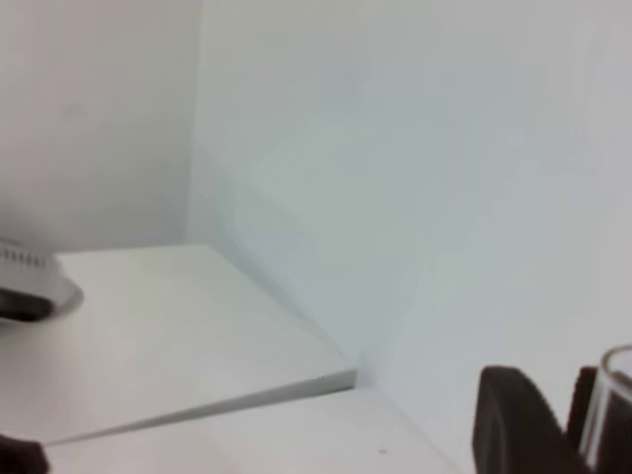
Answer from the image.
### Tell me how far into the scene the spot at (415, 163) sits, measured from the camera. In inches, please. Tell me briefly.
From the lens, the spot at (415, 163) is about 22.6 inches away.

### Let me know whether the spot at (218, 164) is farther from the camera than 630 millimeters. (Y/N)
Y

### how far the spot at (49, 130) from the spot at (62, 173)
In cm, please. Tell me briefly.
The real-world distance between the spot at (49, 130) and the spot at (62, 173) is approximately 6.7 centimeters.

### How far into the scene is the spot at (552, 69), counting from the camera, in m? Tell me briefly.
Seen from the camera, the spot at (552, 69) lies at a depth of 0.441 meters.

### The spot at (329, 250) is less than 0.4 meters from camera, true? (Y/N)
N

